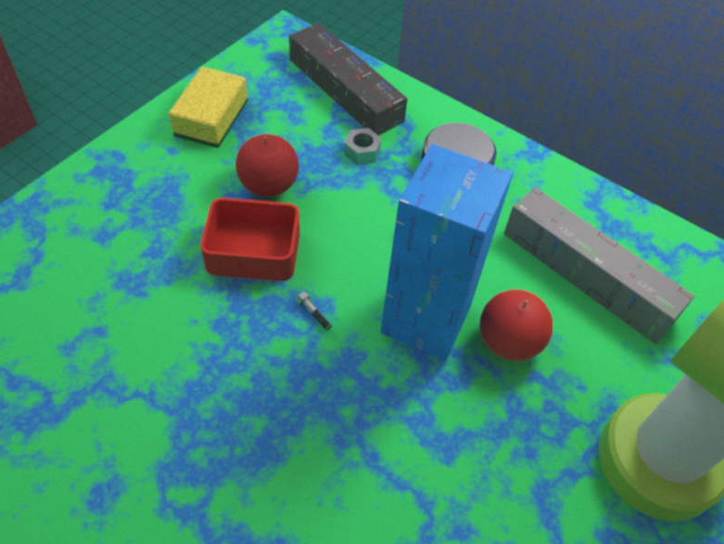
Prompt: Is the box at (597, 265) set back farther from the camera than the nut at (364, 140)? True or false?
Response: false

Prompt: what is distance of the point at (513, 254) to the camera
Round it. Tell me briefly.
Response: I'd say 31 inches.

Prompt: Can you tell me which is farther away, the point at (461, 141) or the point at (184, 459)? Tell me briefly.
Response: The point at (461, 141) sits farther back.

